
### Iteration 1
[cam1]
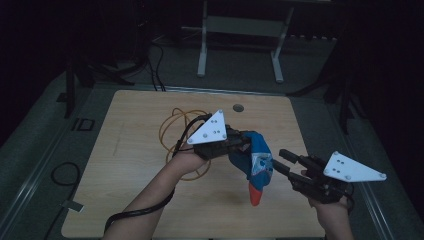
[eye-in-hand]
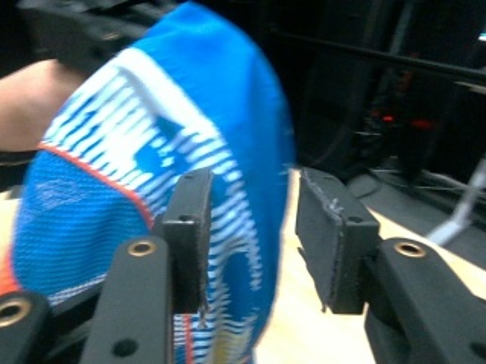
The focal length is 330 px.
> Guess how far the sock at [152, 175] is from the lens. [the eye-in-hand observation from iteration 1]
11.3 centimetres
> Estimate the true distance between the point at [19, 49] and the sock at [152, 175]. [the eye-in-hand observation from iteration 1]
122.2 centimetres

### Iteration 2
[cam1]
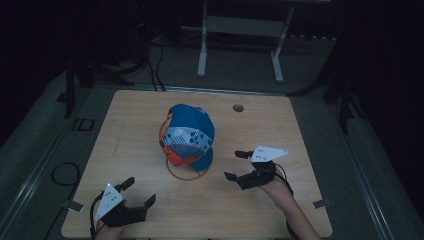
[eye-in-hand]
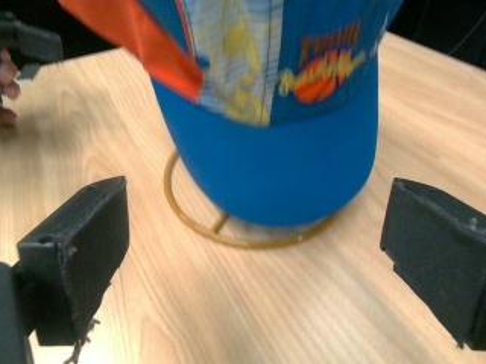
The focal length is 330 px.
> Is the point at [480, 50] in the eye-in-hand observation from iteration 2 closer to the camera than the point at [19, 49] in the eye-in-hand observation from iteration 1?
nope
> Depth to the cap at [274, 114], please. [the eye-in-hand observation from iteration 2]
17.7 centimetres
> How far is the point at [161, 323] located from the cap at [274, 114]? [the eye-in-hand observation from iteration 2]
14.1 centimetres
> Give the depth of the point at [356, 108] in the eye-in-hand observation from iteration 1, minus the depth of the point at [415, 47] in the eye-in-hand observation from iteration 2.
108.1 centimetres
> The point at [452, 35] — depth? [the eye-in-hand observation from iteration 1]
166.0 centimetres
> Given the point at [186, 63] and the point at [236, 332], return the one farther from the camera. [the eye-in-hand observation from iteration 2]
the point at [236, 332]
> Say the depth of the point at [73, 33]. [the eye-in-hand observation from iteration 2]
111.9 centimetres
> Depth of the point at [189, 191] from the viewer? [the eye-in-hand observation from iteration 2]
27.8 centimetres
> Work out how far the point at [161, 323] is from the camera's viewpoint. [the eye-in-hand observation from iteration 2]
19.8 centimetres
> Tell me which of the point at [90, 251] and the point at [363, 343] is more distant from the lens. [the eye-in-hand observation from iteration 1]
the point at [363, 343]
